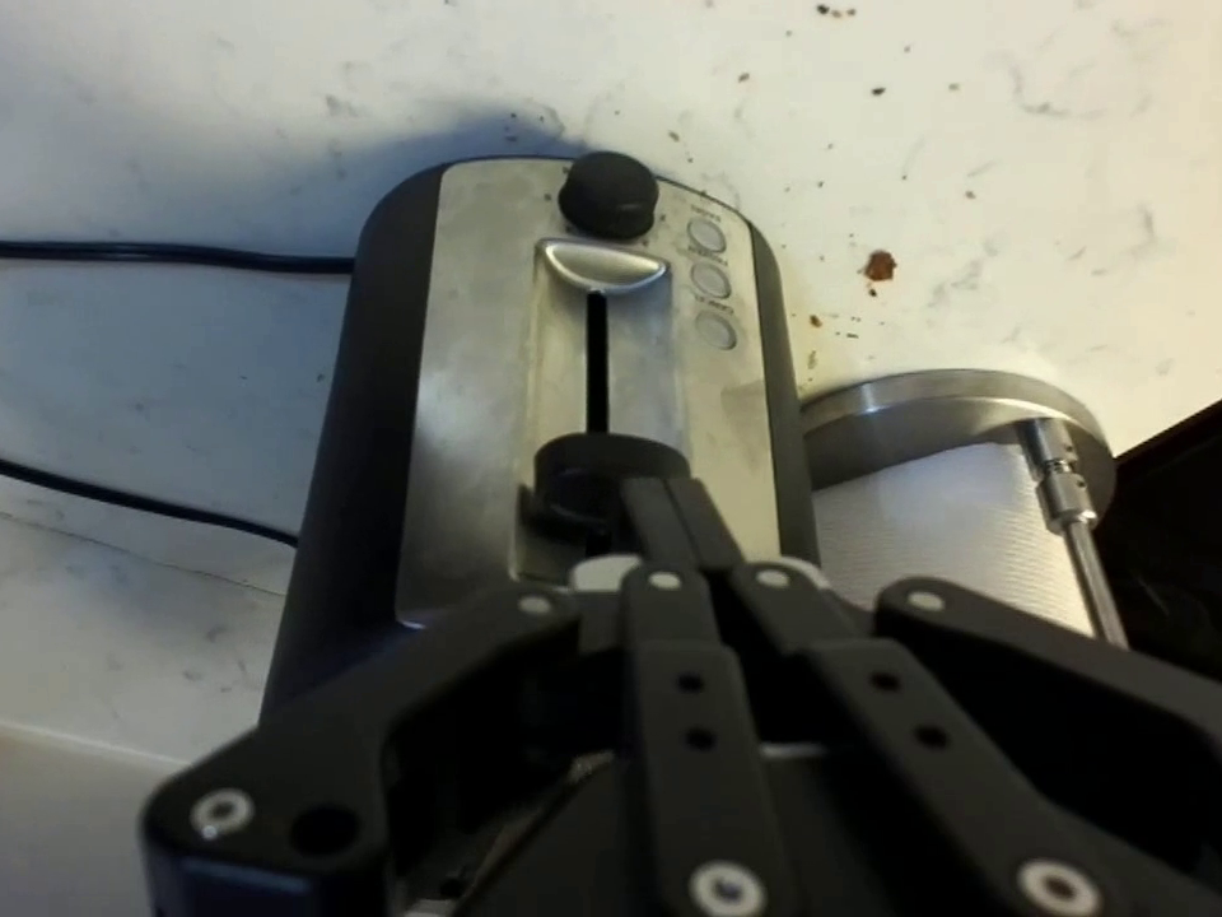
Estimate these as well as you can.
Q1. Across, is the round black knob bigger than 40 millimetres?
A1. no

Q2. Guess how far the round black knob is from the lens. No need to be exact. Spell it out.
A2. two hundred fifty-seven millimetres

